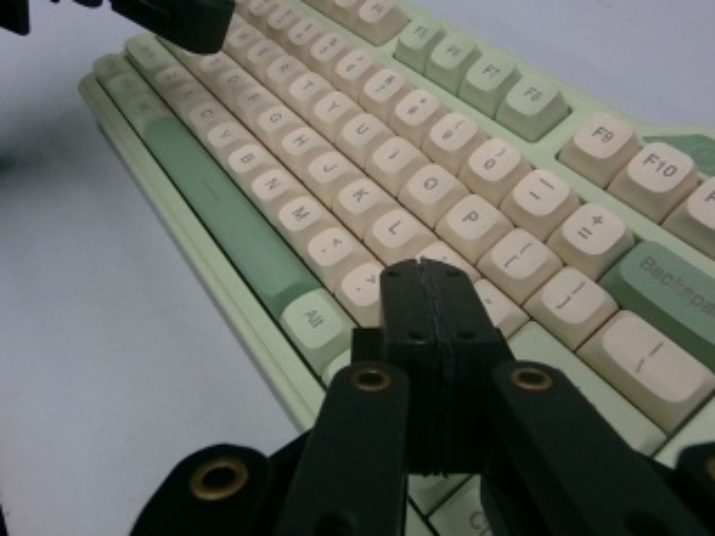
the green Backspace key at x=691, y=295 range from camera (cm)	11.6
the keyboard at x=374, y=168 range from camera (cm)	17.0
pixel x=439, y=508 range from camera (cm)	10.4
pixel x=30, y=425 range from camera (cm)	17.8
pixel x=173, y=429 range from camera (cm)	16.5
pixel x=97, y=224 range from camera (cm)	22.7
